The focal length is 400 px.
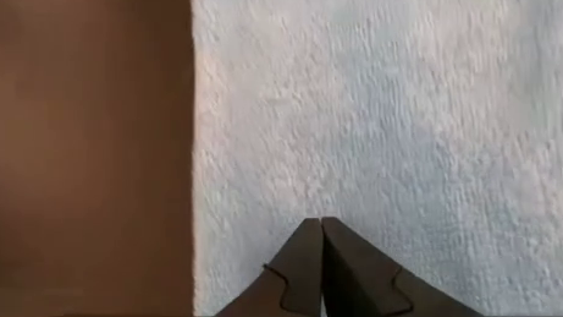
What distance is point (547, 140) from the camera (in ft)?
0.369

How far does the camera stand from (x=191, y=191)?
0.133 metres

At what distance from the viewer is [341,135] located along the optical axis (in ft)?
0.409

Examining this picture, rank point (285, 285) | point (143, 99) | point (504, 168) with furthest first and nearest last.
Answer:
point (143, 99) > point (504, 168) > point (285, 285)

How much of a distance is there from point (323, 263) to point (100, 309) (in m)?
0.091

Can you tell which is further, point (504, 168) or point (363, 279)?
point (504, 168)

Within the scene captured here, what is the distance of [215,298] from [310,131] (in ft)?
0.199

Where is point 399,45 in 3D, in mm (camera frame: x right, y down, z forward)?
(38, -36, 127)

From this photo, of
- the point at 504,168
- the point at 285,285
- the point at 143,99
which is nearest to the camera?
the point at 285,285

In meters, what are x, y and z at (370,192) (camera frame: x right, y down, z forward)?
(0.027, 0.010, 0.119)

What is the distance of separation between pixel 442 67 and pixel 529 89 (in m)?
0.025

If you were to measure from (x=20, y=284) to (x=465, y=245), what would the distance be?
152mm

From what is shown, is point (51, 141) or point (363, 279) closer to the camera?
point (363, 279)

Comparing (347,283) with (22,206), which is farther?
(22,206)

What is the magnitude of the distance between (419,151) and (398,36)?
38 mm

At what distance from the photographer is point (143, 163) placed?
0.140 meters

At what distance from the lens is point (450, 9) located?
0.413 ft

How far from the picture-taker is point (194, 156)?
0.446ft

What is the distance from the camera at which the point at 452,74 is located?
12.2 centimetres

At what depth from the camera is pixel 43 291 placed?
0.454ft

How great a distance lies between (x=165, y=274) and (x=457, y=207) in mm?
94

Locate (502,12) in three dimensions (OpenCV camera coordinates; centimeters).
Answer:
(6.8, -4.5, 12.2)

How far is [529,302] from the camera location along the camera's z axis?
0.105 meters
